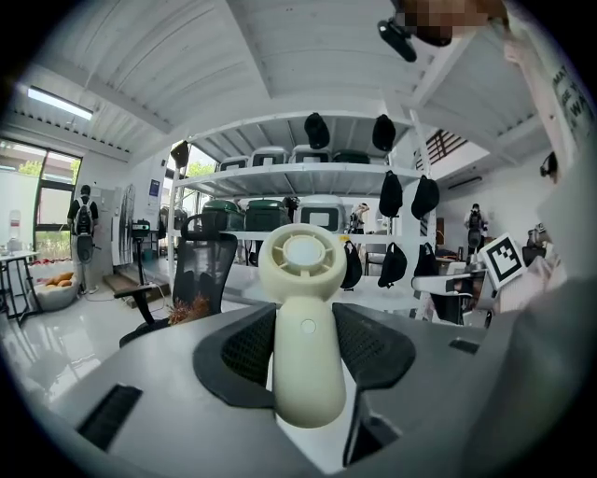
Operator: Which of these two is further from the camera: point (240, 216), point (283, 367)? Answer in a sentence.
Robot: It's point (240, 216).
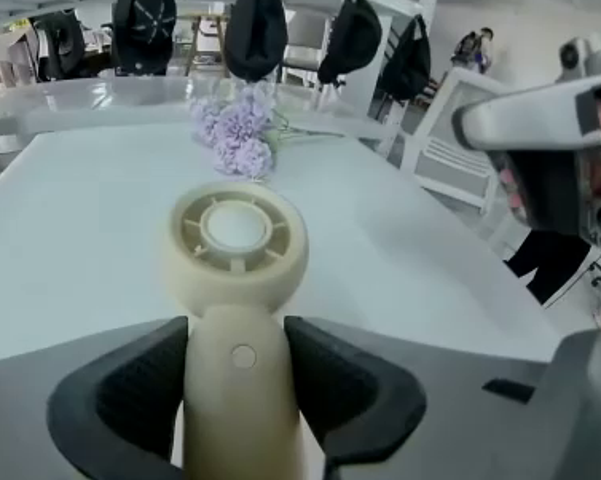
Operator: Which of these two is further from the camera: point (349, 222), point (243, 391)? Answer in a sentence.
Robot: It's point (349, 222).
